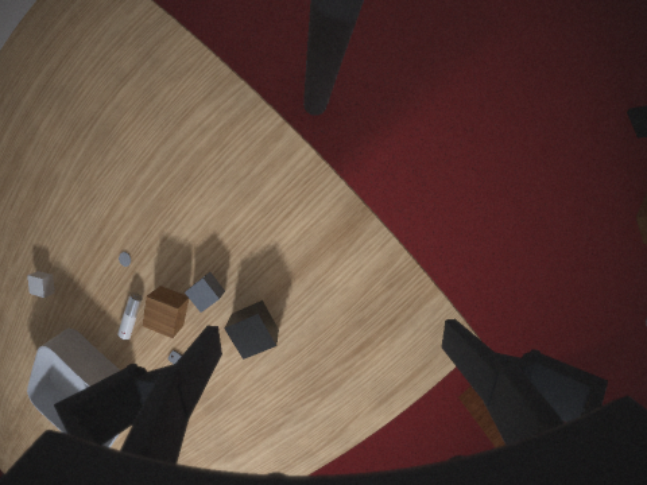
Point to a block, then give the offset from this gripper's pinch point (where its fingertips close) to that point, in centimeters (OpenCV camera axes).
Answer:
[205,291], offset (-13.4, 0.8, 18.0)

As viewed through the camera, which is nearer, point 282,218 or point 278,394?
point 282,218

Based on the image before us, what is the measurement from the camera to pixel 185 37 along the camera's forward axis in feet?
0.973

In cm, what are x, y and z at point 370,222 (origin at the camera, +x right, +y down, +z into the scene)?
(5.3, -2.2, 35.2)

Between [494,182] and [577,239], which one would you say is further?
[577,239]

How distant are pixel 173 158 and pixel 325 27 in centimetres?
36.6

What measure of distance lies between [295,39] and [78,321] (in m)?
1.207

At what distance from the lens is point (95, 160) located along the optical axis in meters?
0.311

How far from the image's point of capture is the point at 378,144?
1.162 m

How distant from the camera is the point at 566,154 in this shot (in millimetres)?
1235

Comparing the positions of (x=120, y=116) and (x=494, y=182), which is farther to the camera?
(x=494, y=182)

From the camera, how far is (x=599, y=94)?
1197 mm

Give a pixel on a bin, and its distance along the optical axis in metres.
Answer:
(59,379), 0.350 metres

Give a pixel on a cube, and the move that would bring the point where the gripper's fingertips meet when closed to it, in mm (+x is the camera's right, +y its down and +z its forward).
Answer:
(165, 311), offset (-181, 31, 169)

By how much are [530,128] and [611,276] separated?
1.173 metres

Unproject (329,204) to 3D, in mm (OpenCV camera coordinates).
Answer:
(7, -43, 345)

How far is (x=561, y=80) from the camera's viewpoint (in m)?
1.169

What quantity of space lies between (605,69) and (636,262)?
1.333 meters

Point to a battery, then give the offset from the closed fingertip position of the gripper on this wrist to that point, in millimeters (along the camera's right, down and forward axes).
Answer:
(130,315), offset (-247, 46, 189)

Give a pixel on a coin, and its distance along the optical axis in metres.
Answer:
(124, 259), 0.333 metres

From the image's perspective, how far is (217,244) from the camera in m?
0.342

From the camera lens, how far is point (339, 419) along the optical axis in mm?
394
